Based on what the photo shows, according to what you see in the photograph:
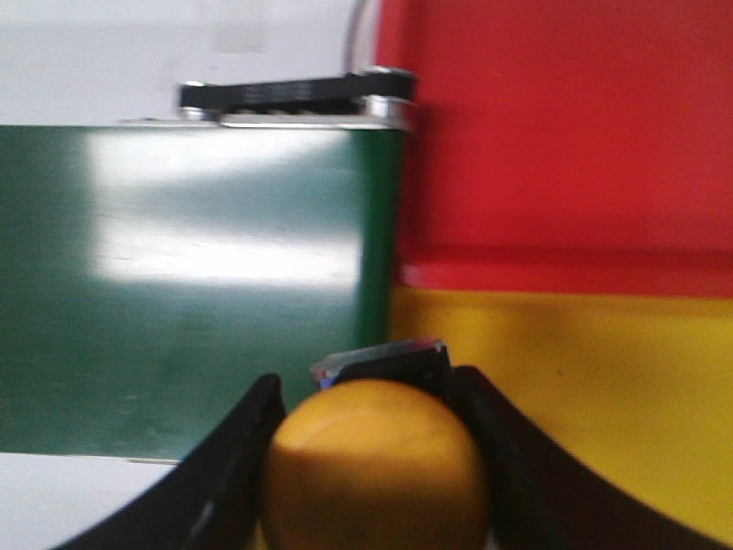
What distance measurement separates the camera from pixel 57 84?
325 millimetres

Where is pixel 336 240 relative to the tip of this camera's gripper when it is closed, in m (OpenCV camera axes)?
(-0.014, -0.041, 0.122)

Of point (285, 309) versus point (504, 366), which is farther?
point (504, 366)

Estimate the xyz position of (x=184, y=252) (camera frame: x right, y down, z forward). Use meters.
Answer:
(-0.077, -0.004, 0.246)

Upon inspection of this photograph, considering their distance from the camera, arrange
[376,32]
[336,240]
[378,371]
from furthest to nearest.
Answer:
[376,32] → [336,240] → [378,371]

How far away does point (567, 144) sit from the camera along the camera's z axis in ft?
0.96

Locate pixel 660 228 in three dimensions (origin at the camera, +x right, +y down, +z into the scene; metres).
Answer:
(0.151, -0.017, 0.288)

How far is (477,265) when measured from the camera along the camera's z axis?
0.884ft

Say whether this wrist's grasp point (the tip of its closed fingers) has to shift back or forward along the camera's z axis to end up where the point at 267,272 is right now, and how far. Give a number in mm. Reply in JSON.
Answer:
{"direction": "forward", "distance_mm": 126}

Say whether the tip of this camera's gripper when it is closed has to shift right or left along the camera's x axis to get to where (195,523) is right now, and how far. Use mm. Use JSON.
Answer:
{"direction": "left", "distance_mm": 22}

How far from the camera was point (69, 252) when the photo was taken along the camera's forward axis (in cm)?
25.1

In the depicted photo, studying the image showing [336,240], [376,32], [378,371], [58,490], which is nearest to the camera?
[378,371]

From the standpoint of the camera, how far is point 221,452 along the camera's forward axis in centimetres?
8.3

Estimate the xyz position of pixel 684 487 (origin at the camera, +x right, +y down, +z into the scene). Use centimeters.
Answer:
(16.3, 11.4, 28.8)

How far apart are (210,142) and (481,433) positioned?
0.633ft

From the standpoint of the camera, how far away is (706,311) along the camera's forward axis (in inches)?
11.26

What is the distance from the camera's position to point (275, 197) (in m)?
0.24

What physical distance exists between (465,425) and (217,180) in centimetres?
18.0

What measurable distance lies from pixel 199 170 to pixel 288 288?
0.06 meters

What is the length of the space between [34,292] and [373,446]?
224mm

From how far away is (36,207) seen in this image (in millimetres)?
252

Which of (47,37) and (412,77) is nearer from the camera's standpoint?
(412,77)

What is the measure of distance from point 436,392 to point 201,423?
0.549 feet

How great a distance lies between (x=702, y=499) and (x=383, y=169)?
0.763 ft

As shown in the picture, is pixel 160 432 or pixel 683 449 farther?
pixel 683 449

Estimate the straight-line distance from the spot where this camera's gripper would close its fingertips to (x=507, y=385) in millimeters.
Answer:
197

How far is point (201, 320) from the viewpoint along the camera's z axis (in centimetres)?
24.5
